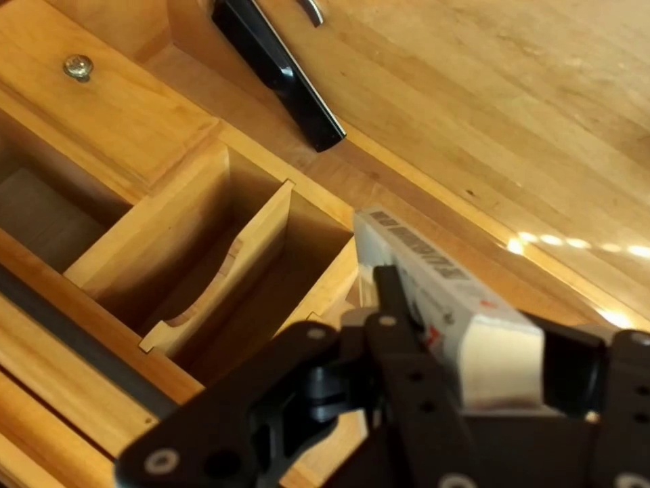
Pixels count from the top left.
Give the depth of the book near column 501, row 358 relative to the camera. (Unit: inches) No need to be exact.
Roughly 4 in.
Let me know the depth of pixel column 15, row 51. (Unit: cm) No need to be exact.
I'd estimate 40 cm.
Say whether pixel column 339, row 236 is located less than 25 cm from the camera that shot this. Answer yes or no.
no
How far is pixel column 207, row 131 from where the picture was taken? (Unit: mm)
398 mm, roughly.
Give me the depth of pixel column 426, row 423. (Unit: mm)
It's 82 mm away.
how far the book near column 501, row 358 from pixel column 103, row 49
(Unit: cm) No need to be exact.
My estimate is 42 cm.
